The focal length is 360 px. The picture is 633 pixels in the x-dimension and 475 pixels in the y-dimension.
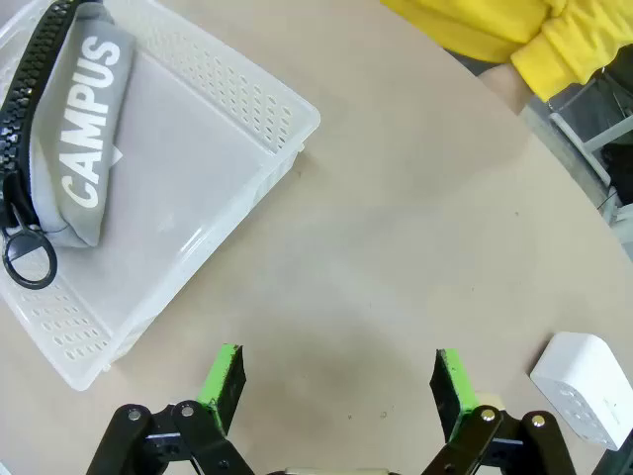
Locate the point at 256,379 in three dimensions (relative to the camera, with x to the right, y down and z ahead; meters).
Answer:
(-0.044, 0.097, 0.244)

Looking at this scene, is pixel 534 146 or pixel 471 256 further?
pixel 534 146

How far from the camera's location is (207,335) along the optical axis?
244mm

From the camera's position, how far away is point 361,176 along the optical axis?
0.280m

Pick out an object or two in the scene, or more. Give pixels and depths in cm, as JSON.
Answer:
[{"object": "grey pouch", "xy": [89, 147], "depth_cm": 23.2}, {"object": "small white box", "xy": [584, 385], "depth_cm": 20.6}]

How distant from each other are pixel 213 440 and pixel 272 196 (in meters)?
0.207

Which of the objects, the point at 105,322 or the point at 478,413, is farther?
the point at 105,322

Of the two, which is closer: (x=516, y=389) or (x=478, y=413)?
(x=478, y=413)

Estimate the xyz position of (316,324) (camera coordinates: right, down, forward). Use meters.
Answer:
(0.000, 0.058, 0.256)

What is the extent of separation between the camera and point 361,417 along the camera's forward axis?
0.248 meters

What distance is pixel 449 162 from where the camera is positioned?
0.293 meters

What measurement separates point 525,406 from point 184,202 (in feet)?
1.119

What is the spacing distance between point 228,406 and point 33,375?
0.236 metres

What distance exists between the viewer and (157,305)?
0.684 feet

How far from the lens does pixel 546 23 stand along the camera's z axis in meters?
0.284

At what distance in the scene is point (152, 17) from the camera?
0.213 m

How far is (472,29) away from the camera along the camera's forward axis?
13.38 inches

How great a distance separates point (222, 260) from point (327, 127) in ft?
0.446
